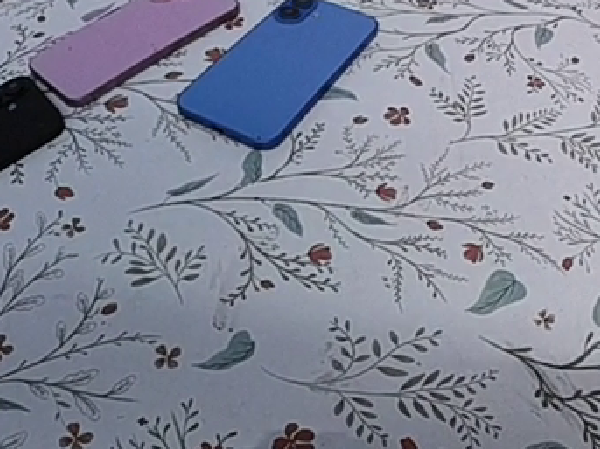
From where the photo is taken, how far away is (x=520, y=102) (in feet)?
1.183

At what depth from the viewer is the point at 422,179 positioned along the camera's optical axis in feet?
1.049

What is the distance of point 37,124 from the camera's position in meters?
0.335

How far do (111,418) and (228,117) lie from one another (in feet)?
0.589

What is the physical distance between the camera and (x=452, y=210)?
1.008 ft

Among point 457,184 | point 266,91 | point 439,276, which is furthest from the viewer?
point 266,91

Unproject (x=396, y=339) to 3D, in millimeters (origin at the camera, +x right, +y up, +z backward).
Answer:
(44, -51, -263)

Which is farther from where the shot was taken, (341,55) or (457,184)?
(341,55)

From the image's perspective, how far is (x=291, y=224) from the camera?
0.984ft

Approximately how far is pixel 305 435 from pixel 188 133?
0.186m

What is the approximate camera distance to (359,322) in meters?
0.268

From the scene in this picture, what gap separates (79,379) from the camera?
24.6cm

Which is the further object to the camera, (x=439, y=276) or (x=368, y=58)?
(x=368, y=58)

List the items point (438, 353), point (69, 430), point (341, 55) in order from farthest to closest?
point (341, 55) → point (438, 353) → point (69, 430)

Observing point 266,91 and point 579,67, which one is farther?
point 579,67

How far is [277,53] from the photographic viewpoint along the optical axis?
0.372 meters

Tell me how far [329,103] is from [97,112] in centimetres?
14.2

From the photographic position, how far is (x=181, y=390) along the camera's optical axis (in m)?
0.245

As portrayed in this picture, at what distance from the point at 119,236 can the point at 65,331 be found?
5.8 cm

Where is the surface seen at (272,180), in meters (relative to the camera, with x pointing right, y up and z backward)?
(-0.015, 0.023, -0.317)

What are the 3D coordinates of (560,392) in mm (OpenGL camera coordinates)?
(121, -74, -248)

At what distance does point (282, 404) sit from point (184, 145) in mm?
160

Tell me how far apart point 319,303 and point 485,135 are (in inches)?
5.96
